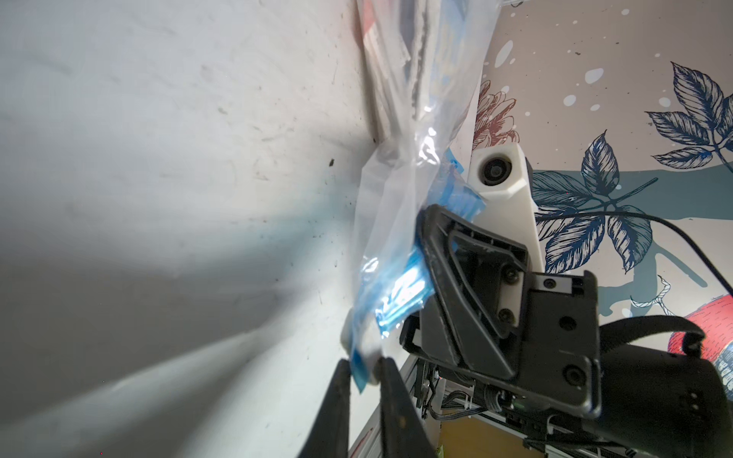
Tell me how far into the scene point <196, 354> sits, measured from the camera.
approx. 7.3cm
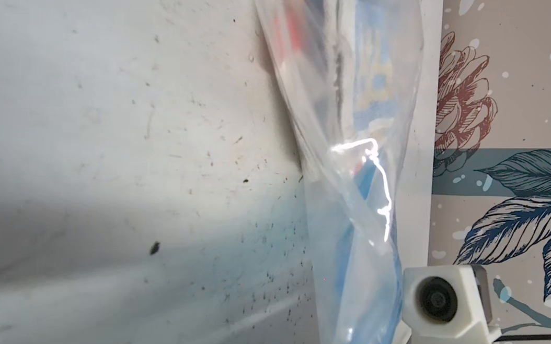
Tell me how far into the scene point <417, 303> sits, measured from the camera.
approx. 16.6cm
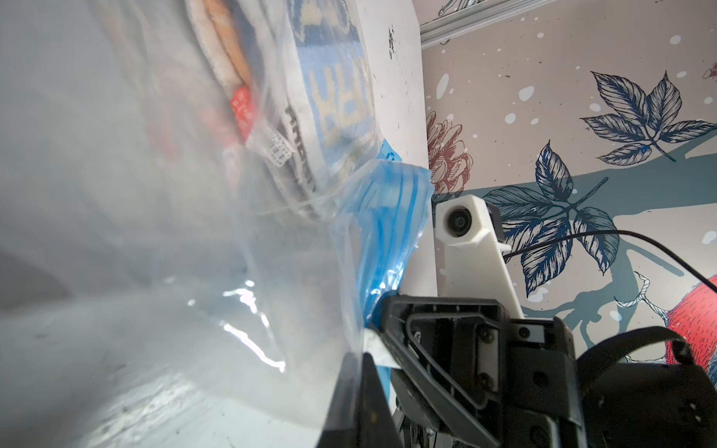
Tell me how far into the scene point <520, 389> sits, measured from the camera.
approx. 13.2cm
